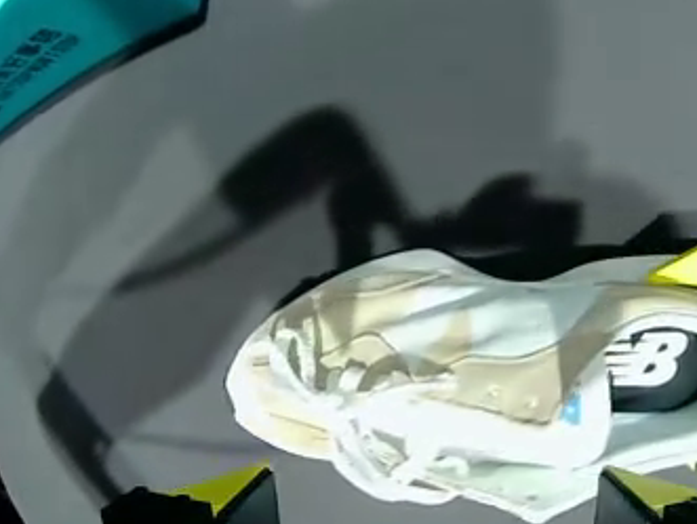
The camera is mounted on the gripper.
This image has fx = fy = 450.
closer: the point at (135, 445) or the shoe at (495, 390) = the shoe at (495, 390)
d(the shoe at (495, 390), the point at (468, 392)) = 1.1 cm
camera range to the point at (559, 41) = 20.7 cm
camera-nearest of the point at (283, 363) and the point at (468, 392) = the point at (468, 392)
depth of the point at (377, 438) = 17.5 cm
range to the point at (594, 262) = 21.4 cm
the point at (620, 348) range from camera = 18.2 cm
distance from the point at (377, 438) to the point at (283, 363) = 5.7 cm
